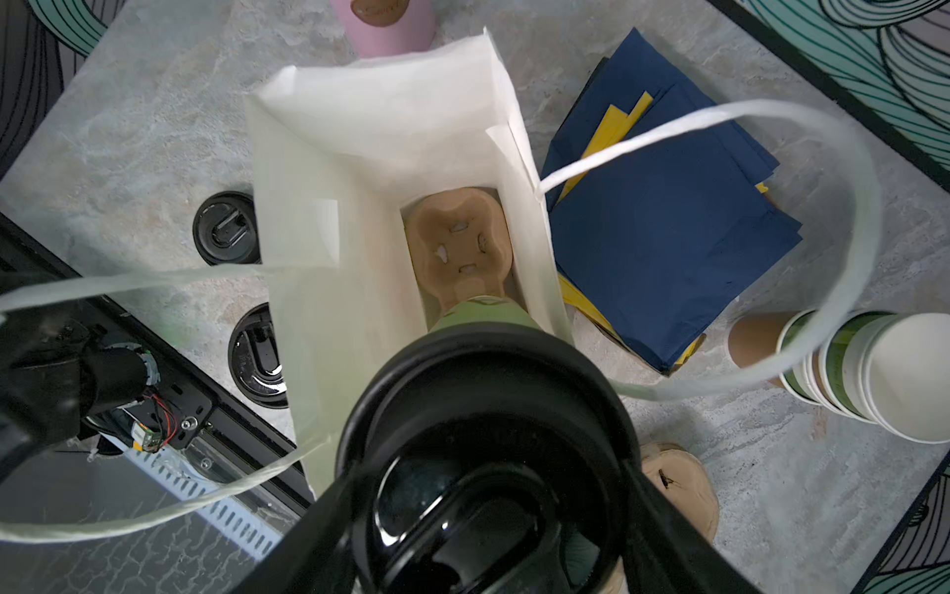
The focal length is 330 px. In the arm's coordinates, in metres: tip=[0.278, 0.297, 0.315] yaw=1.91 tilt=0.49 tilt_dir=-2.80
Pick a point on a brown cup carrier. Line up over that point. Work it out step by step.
Brown cup carrier: at (458, 241)
Where the gripper would land: (485, 483)
Error right in the picture ~ -0.029 m
Error up in the picture ~ 0.110 m
Picture right, in the arm's axes = (cos(yaw), sin(yaw)) = (cos(1.91), sin(1.91)) = (-0.333, 0.943)
Picture up, in the arm's axes = (-sin(yaw), cos(yaw)) = (-0.943, -0.333)
Move = error right * picture right + error up * picture up = -0.029 * (-0.333, 0.943) + 0.110 * (-0.943, -0.333) = (-0.094, -0.064) m
Target = tip + move = (0.278, 0.297) + (-0.094, -0.064) = (0.184, 0.233) m
Distance to move = sqrt((-0.094)**2 + (-0.064)**2) = 0.114 m
Lined up before the move (within 0.02 m)? 0.114 >= 0.02, so no
